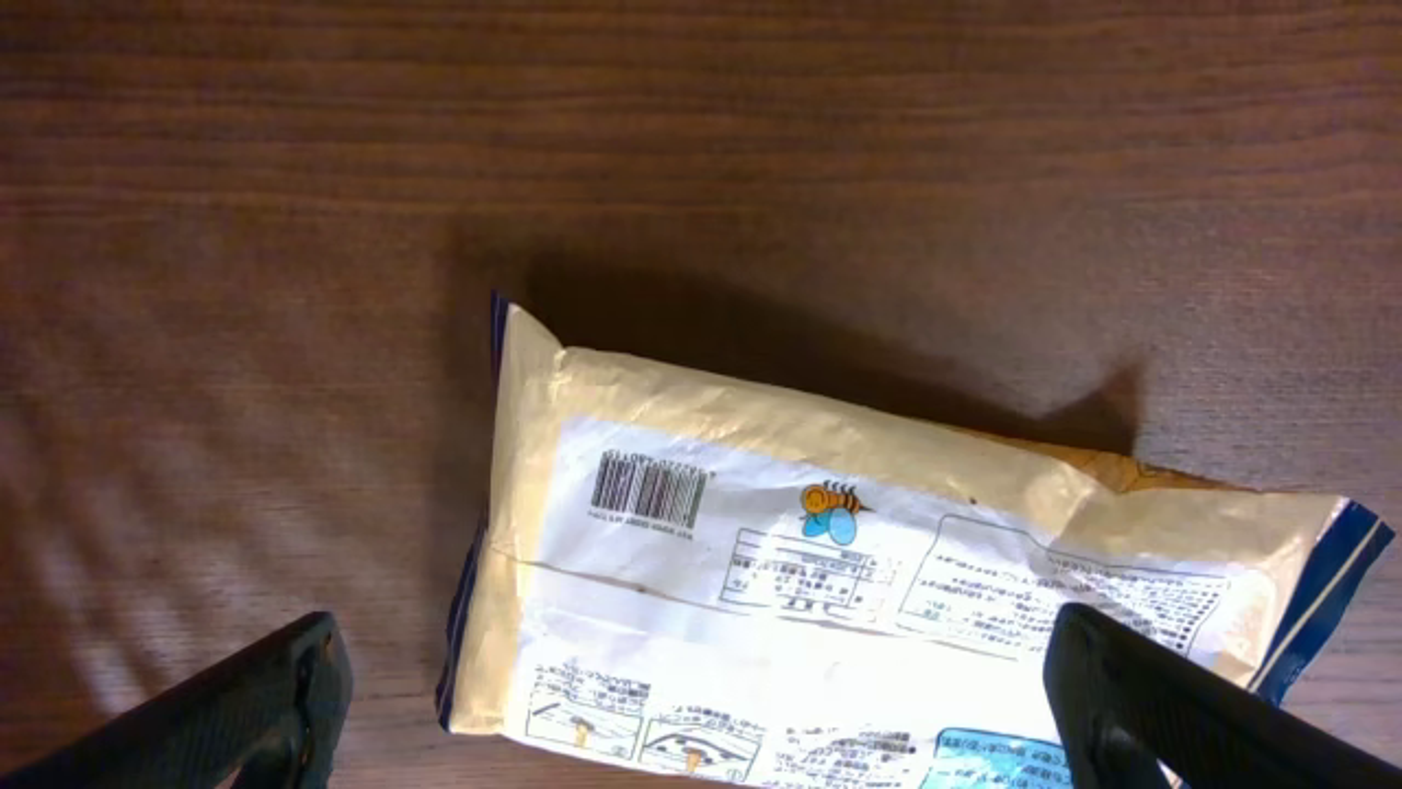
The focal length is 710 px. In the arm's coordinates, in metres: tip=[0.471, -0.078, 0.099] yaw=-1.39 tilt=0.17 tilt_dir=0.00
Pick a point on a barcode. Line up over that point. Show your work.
Barcode: at (645, 485)
Where the gripper would land: (691, 455)
Error right in the picture ≈ -0.010 m
Error up in the picture ≈ -0.007 m
Picture right, in the arm's axes = (cos(yaw), sin(yaw)) = (cos(-1.39), sin(-1.39)) = (0.180, -0.984)
Picture up, in the arm's axes = (-sin(yaw), cos(yaw)) = (0.984, 0.180)
Move = error right · picture right + error up · picture up = -0.010 · (0.180, -0.984) + (-0.007) · (0.984, 0.180) = (-0.009, 0.009) m
New position = tip + move = (0.471, -0.078) + (-0.009, 0.009) = (0.462, -0.069) m
Distance to move = √((-0.009)² + 0.009²) = 0.013 m
Lined up to begin with (within 0.02 m)? 0.013 < 0.02, so yes
